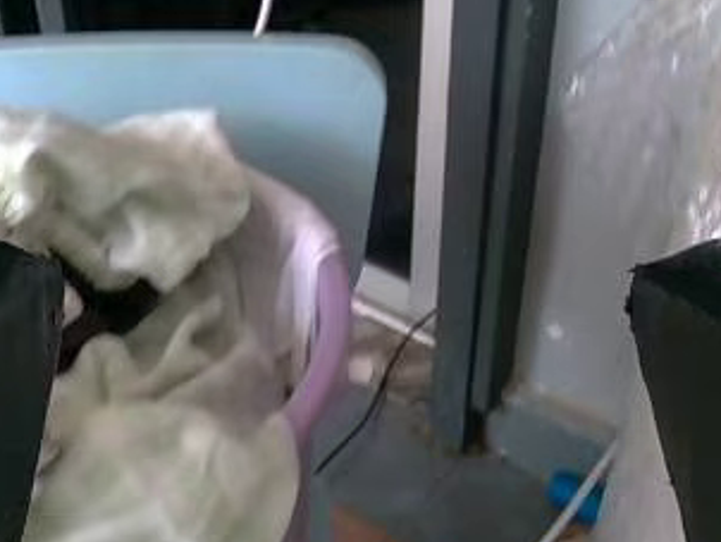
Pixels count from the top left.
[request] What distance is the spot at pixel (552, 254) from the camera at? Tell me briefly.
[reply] 100.8 centimetres from the camera.
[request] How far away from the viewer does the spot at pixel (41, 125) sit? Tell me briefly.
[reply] Estimated at 44.5 centimetres.
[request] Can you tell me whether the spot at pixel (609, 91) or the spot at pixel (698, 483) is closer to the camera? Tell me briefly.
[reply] It looks like the spot at pixel (698, 483) is nearer.
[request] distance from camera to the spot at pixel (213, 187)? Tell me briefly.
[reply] Roughly 50.3 centimetres from the viewpoint.
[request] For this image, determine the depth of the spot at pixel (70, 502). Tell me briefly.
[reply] That's 32.3 centimetres.
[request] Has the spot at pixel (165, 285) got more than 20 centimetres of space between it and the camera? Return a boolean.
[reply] true
